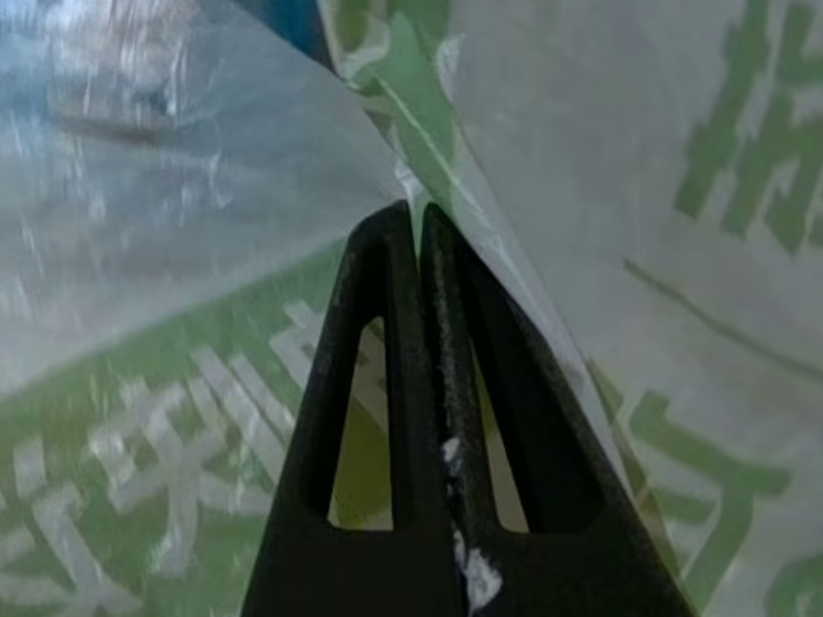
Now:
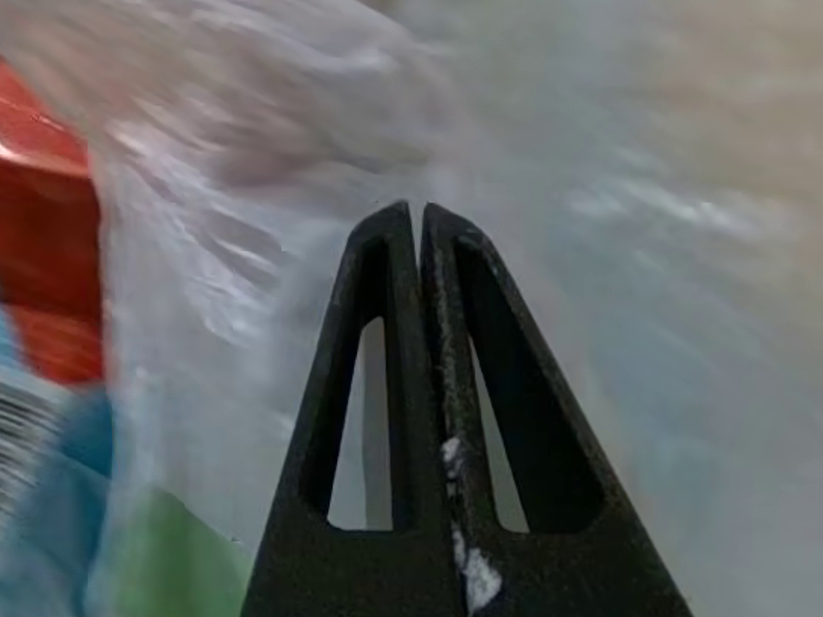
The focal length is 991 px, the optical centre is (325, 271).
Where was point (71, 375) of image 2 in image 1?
out of view
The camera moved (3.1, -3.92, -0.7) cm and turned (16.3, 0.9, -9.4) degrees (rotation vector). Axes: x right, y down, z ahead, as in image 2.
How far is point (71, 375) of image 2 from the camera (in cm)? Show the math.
In image 1: out of view, so can't triangulate
Estimated depth ≈ 16.3 cm
